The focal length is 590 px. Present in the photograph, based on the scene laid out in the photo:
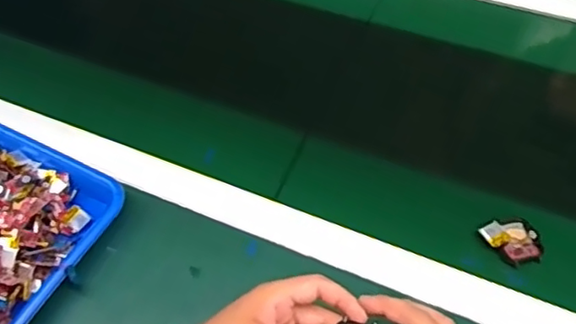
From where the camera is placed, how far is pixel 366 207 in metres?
0.588

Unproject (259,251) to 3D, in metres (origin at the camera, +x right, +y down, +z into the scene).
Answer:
(-0.028, 0.084, 0.562)

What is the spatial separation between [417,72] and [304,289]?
0.891m

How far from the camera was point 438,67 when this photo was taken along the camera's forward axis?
1225 mm

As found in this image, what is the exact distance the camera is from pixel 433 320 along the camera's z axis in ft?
1.400

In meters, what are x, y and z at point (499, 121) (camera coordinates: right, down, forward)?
(0.425, -0.084, 1.221)

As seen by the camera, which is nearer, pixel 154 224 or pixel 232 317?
pixel 232 317

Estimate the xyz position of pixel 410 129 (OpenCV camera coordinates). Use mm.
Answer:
(261, -71, 1287)

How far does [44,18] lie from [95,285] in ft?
5.448

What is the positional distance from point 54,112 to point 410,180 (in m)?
0.454

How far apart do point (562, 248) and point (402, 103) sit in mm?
758

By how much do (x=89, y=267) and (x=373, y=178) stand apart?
0.283 metres

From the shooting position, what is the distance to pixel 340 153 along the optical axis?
24.07 inches

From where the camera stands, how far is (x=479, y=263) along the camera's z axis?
548 mm

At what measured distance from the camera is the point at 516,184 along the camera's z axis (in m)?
1.286

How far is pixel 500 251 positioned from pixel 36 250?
41.4 cm

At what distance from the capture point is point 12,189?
0.553m

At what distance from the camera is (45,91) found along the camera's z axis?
28.56 inches

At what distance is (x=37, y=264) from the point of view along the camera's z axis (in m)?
0.516
